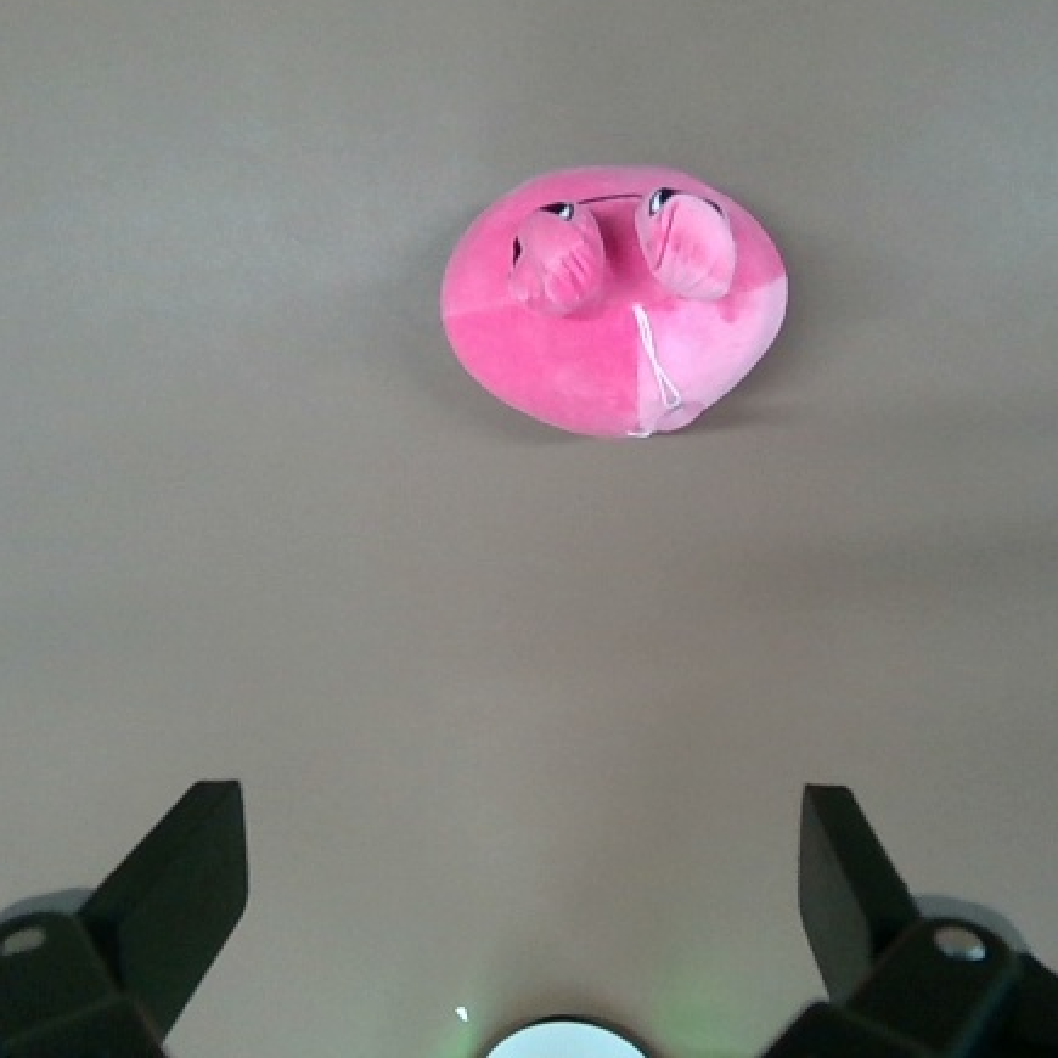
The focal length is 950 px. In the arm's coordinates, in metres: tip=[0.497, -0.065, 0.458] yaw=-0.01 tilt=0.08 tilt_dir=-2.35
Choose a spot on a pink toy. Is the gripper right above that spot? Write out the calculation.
Pink toy: pixel (614, 293)
Spot straight below the gripper: (606, 475)
Gap right in the image ≈ 0.010 m
Gap up in the image ≈ 0.110 m
Image right, in the arm's axes = (cos(yaw), sin(yaw)) = (cos(-0.01), sin(-0.01)) = (1.000, -0.010)
Image up, in the arm's axes = (-sin(yaw), cos(yaw)) = (0.010, 1.000)
Move = gap right × image right + gap up × image up = 0.010 × (1.000, -0.010) + 0.110 × (0.010, 1.000) = (0.011, 0.110) m
Target = tip + move = (0.497, -0.065) + (0.011, 0.110) = (0.508, 0.045) m
Distance to move = √(0.011² + 0.110²) = 0.111 m
Lined up (within 0.02 m)? 0.111 ≥ 0.02, so no
